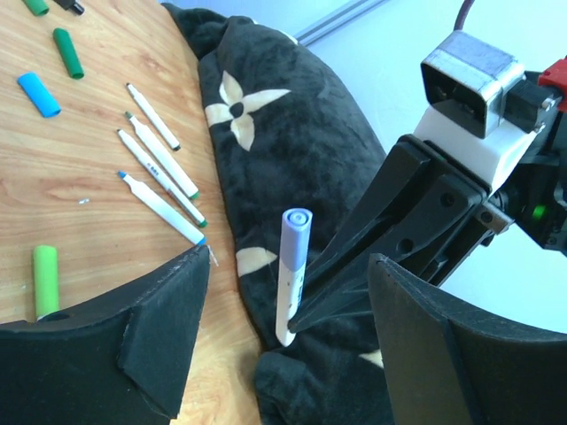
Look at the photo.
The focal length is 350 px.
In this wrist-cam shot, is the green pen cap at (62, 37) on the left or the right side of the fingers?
Left

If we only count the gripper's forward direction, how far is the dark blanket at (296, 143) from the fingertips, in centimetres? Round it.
28 centimetres

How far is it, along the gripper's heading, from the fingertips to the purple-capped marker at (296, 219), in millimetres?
9 millimetres

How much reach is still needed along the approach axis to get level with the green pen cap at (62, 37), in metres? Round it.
0.22 metres

